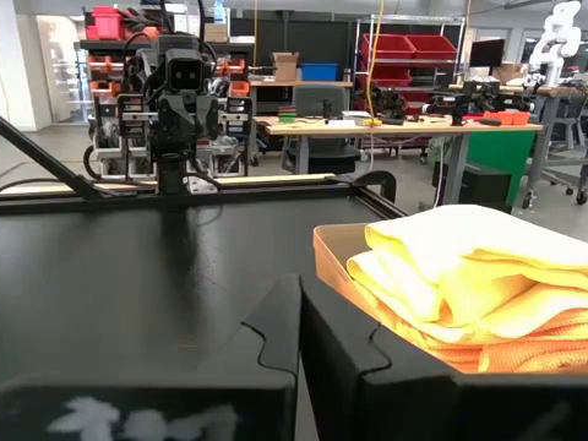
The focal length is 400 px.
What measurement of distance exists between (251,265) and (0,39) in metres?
5.28

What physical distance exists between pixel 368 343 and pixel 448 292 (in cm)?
25.3

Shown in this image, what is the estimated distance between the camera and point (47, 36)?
4.44 meters

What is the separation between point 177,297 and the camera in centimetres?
39.8

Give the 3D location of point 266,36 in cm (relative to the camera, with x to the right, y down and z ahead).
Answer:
(-26.2, -170.8, 366.4)

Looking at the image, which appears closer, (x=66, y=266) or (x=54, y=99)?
(x=66, y=266)

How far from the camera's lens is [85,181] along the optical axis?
64.5cm

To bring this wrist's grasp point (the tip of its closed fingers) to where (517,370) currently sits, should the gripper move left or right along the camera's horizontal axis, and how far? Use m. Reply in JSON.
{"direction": "right", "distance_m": 0.141}

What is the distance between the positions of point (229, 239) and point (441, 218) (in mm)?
263

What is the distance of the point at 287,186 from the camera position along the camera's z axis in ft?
2.56

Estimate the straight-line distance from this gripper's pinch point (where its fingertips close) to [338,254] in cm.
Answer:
35.2

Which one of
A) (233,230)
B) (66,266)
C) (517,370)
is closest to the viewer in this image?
(517,370)

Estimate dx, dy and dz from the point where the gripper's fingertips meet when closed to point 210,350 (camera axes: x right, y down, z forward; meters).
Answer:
(-0.071, 0.091, 0.219)

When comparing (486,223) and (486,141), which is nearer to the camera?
(486,223)

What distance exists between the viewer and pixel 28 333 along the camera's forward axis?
328 millimetres

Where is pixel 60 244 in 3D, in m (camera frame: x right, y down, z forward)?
(-0.303, 0.031, 0.485)

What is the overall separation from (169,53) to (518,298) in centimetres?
47.7

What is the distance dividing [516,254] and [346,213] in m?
0.37

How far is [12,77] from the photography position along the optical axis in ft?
13.88

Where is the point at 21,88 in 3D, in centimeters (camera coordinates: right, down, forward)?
(-315.6, -152.9, 428.7)

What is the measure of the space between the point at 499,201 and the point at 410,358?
11.185 feet

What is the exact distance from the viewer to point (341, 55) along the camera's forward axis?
3889 millimetres

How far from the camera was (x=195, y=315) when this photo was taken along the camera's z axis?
373 millimetres

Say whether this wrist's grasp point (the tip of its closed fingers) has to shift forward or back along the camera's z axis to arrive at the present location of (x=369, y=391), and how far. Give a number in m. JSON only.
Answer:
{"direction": "back", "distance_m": 0.053}

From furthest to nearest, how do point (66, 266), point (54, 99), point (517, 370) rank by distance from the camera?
point (54, 99), point (66, 266), point (517, 370)

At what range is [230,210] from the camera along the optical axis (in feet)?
2.06
